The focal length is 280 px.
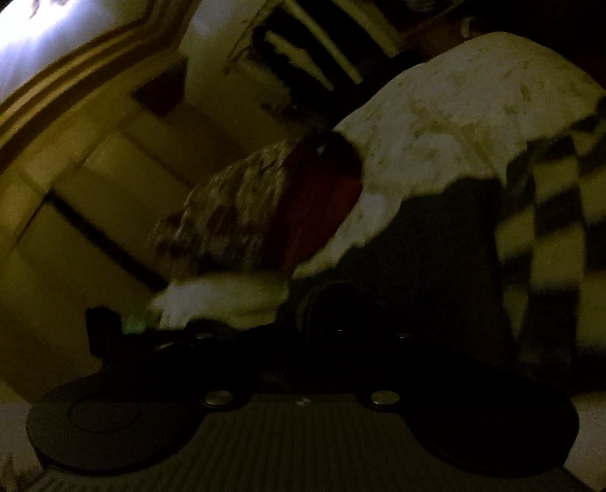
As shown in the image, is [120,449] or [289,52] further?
[289,52]

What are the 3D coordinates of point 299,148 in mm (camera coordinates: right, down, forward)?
(-22, -284, 714)

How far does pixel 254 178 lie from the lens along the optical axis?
2.376ft

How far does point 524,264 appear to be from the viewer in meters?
0.189

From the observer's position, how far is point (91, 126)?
150.8cm

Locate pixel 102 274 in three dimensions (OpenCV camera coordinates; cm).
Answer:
(-125.9, 11.9, 139.6)

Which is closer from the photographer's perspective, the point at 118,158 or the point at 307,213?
the point at 307,213

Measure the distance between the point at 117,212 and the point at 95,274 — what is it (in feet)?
1.448

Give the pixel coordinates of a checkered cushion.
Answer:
(549, 212)

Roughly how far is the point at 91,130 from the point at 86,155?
248 millimetres

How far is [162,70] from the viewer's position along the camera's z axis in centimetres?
199.4

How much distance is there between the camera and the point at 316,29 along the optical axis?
5.067ft

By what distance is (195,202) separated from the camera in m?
0.683

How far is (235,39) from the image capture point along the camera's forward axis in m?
1.820

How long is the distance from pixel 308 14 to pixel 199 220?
72.54 inches

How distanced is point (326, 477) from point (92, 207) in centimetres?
200.5

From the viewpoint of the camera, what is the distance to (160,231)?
0.690 metres
